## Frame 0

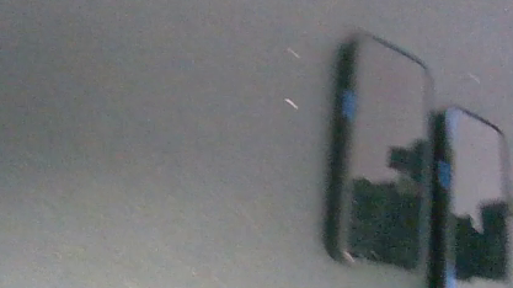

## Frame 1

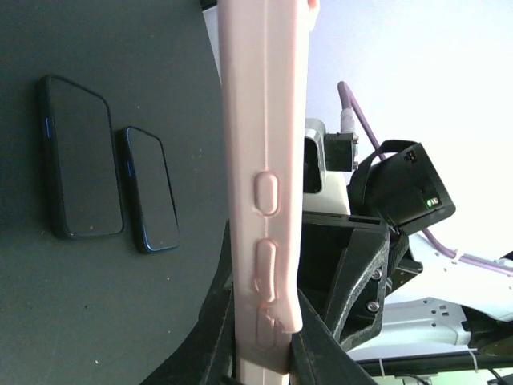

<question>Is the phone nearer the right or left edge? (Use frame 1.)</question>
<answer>Left.</answer>
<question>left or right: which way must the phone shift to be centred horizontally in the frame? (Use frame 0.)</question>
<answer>Left.</answer>
